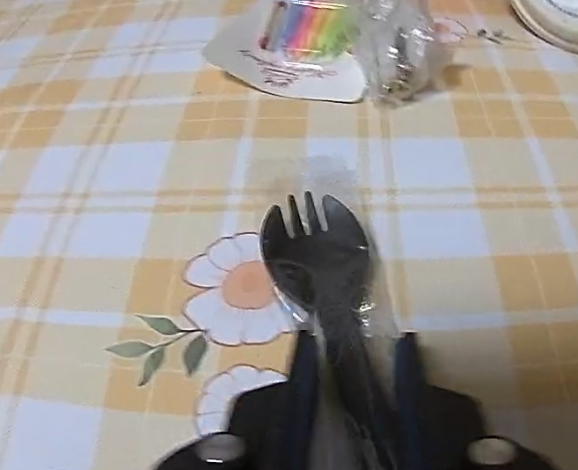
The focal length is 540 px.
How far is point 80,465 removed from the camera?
0.119 meters

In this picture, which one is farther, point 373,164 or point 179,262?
point 373,164

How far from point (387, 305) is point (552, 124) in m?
0.109

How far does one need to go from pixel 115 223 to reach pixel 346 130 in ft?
0.289

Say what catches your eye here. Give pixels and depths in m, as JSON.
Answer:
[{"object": "wrapped black spork", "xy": [318, 257], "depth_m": 0.150}]

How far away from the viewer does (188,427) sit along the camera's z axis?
0.126 metres

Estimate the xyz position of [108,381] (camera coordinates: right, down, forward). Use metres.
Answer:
(-0.048, 0.039, 0.135)

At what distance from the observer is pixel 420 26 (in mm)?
200

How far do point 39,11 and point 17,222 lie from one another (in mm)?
197

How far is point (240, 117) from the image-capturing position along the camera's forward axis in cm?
20.4

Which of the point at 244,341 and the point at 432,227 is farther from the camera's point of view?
the point at 432,227

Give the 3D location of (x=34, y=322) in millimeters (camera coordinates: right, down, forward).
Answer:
(-76, 26, 148)

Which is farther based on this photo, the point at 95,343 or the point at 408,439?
the point at 95,343

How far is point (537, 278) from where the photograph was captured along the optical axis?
0.476ft

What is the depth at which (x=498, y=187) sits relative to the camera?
0.171 meters

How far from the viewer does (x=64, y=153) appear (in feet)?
0.654

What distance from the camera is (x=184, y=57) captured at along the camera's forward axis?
0.240 metres

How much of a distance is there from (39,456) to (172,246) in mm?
75
